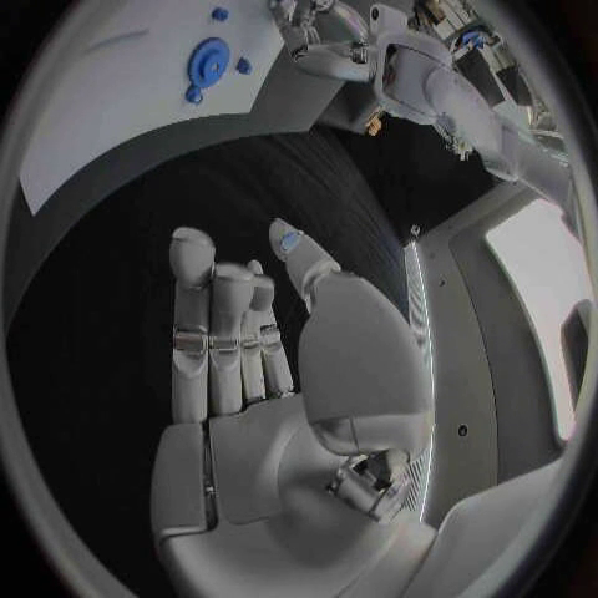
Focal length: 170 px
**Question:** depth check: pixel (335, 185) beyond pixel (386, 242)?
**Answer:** no

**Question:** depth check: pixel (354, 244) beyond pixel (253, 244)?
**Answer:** yes

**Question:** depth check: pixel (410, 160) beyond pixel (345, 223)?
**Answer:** yes

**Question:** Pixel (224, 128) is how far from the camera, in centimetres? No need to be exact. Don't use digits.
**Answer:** twenty-six centimetres

